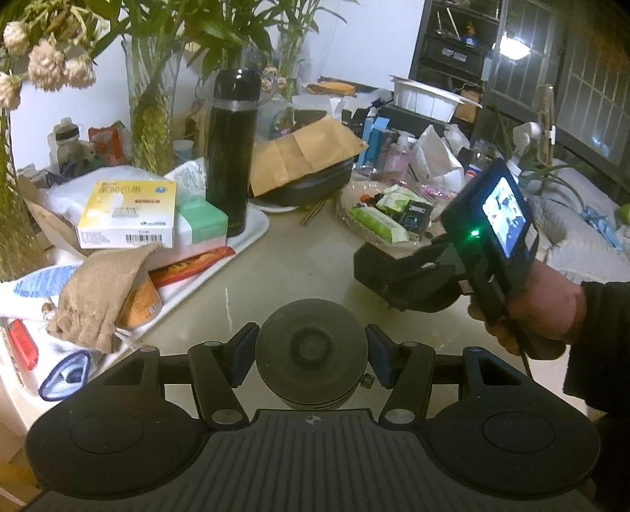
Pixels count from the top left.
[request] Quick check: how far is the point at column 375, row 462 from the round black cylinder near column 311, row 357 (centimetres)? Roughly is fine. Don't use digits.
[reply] Eight centimetres.
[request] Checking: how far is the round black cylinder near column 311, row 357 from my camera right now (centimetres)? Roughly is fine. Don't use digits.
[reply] Thirteen centimetres.
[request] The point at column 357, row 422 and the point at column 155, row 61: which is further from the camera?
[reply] The point at column 155, row 61.
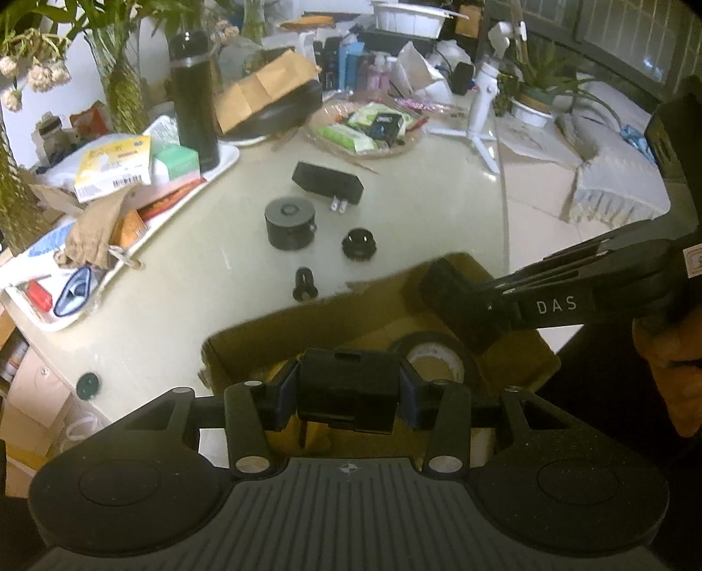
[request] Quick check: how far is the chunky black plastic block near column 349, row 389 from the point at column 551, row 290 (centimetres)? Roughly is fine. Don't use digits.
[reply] Nine centimetres.
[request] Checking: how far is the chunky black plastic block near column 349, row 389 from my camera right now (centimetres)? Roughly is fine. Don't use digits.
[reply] Twelve centimetres.
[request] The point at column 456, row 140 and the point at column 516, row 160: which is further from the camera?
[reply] The point at column 516, row 160.
